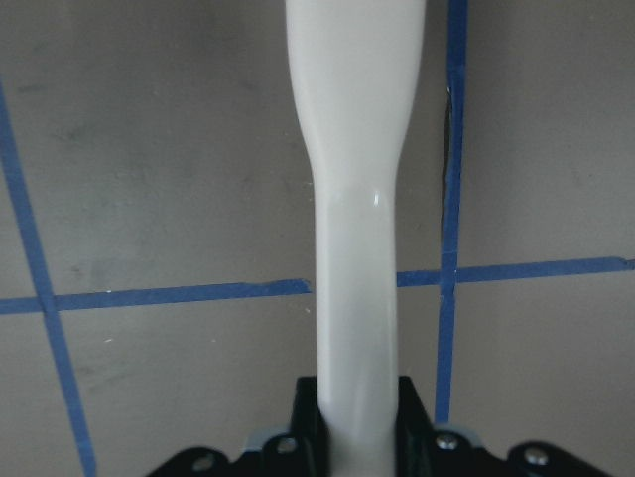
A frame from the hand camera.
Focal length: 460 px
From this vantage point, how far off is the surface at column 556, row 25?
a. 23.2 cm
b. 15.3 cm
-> a
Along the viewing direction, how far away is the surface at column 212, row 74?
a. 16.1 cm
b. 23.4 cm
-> b
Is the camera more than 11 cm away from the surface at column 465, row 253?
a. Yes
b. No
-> a
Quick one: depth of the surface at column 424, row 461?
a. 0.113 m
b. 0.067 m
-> a
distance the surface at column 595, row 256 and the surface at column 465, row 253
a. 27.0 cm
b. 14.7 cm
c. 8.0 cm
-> c
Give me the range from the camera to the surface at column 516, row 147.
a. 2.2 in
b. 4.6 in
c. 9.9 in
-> c
